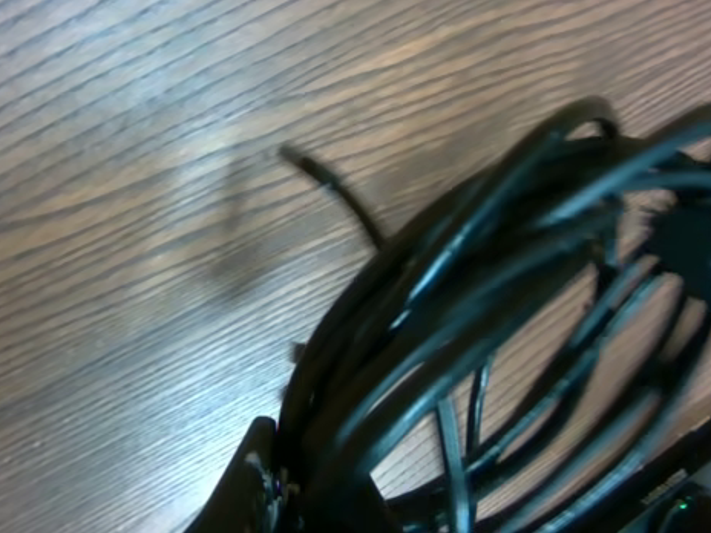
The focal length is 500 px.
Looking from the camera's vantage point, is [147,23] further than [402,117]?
No

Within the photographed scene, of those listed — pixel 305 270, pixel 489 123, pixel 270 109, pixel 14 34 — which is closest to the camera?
pixel 14 34

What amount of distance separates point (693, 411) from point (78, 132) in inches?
19.20

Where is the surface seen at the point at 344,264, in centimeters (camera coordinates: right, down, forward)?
(-0.7, -0.1, 26.4)

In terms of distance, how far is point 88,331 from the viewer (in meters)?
0.216

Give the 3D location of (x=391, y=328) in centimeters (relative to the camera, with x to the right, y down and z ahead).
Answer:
(0.6, 1.1, 8.7)

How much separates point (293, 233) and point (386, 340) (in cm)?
16.8

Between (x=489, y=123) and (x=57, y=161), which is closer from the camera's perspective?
(x=57, y=161)

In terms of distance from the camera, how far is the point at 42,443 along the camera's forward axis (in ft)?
0.713

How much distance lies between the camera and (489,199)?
8.9 cm

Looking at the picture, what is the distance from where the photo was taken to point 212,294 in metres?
0.237

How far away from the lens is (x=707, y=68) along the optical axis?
1.135ft

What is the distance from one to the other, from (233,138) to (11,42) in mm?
94

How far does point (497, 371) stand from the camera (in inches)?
12.93

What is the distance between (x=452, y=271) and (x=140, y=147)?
17.2 cm

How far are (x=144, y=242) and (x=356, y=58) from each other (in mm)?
133

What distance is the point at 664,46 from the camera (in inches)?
12.84

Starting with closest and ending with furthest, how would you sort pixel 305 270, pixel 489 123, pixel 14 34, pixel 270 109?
pixel 14 34 < pixel 270 109 < pixel 305 270 < pixel 489 123

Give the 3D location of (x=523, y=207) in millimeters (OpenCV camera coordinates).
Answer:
(30, -11, 93)

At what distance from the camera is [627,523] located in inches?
14.65

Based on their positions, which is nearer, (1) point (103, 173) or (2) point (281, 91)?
(1) point (103, 173)

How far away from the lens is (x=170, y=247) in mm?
224

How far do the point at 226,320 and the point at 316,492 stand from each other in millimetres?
177
